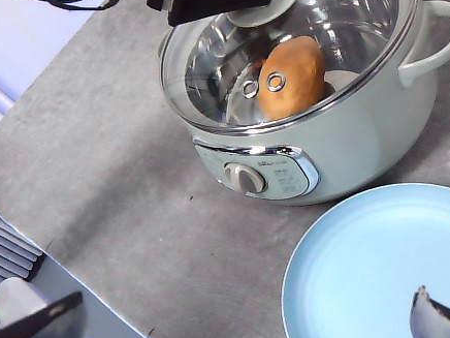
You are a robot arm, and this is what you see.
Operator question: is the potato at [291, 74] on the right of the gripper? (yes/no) Yes
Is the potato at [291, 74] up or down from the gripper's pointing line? Go up.
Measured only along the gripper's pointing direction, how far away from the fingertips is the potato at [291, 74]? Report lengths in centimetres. About 32.8 cm, forward only.
